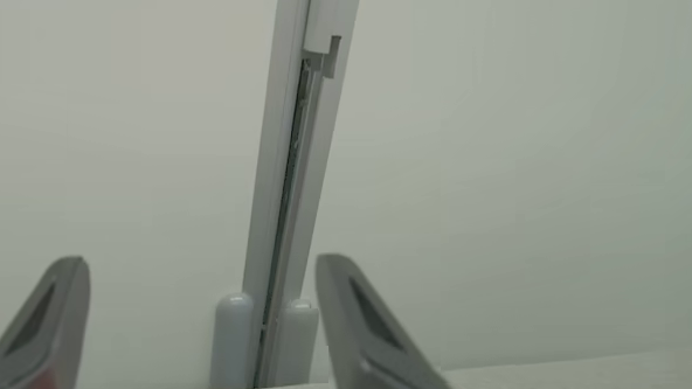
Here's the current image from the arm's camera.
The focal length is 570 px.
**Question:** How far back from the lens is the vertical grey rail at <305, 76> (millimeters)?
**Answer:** 535 millimeters.

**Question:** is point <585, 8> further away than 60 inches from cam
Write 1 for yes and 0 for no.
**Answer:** 0

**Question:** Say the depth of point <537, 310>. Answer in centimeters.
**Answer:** 74.6 centimeters.

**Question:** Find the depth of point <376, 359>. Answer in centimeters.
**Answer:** 8.1 centimeters.

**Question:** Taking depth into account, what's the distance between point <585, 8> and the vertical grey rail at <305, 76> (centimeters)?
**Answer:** 26.6 centimeters.

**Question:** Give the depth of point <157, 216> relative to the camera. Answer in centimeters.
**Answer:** 51.9 centimeters.

